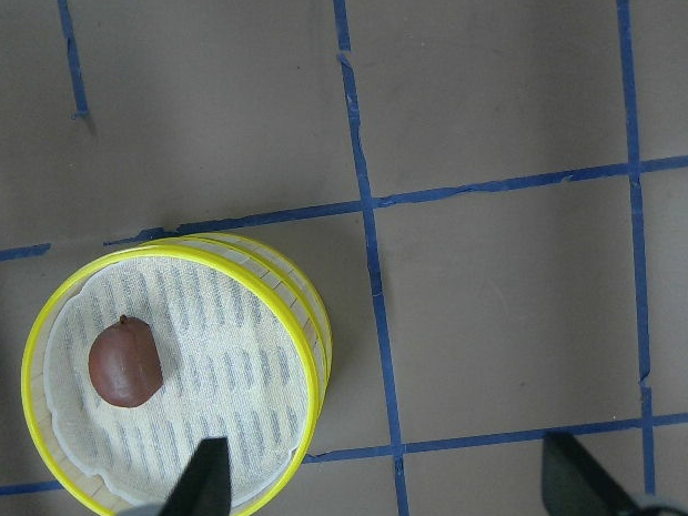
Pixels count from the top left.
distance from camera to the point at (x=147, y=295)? 403 millimeters
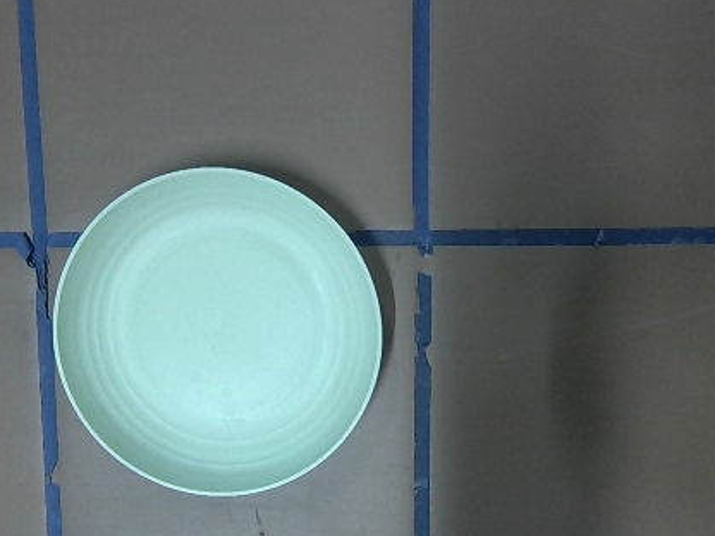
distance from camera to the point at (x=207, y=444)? 503 millimeters
